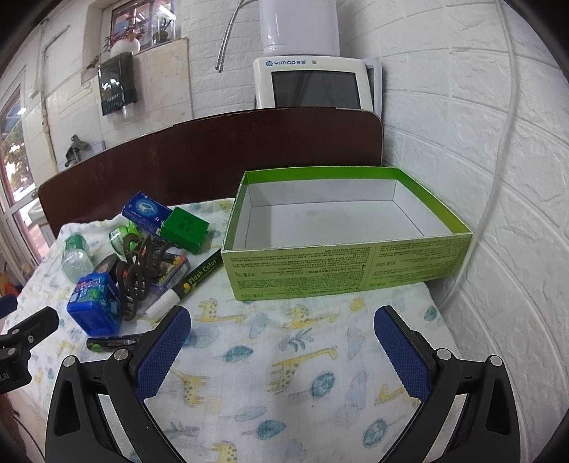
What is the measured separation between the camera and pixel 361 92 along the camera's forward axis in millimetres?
322

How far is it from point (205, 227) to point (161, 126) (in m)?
0.711

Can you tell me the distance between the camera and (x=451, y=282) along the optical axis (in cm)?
22.3

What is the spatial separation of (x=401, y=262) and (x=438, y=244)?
0.047 meters

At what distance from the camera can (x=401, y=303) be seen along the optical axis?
7.87 inches

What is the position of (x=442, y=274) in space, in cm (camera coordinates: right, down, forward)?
(19.9, 3.9, 21.8)

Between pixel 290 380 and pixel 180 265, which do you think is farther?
pixel 180 265

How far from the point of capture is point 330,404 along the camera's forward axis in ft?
0.430

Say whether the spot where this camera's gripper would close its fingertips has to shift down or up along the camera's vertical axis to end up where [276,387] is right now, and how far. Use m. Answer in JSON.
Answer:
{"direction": "down", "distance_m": 0.077}

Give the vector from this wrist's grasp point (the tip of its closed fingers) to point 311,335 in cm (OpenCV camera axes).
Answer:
(2.4, 4.6, 5.4)

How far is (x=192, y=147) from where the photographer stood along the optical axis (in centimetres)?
31.5

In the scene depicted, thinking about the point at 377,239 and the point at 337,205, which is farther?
the point at 337,205

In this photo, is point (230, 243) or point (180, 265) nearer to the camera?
point (230, 243)

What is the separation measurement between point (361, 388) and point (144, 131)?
1.031 metres

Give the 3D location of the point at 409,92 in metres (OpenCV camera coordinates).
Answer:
(0.204, -0.243, 0.246)

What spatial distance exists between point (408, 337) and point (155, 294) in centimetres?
25.9

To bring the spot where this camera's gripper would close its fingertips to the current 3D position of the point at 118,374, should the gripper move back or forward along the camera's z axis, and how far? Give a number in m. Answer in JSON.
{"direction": "back", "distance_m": 0.082}

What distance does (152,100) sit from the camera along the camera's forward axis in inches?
24.52

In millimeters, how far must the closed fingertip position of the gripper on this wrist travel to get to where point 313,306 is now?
90

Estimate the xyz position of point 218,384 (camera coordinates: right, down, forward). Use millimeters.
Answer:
(-53, 116, 147)

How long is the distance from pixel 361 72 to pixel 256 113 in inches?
9.00

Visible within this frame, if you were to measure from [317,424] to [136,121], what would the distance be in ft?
3.457

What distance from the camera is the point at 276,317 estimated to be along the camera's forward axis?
0.666 ft

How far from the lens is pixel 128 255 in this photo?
0.207 metres

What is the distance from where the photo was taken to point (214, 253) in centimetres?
26.7

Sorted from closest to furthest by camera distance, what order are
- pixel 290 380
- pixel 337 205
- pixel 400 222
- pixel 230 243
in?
pixel 290 380 → pixel 230 243 → pixel 400 222 → pixel 337 205

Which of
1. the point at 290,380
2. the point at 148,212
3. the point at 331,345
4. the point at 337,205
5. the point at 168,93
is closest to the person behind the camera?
the point at 290,380
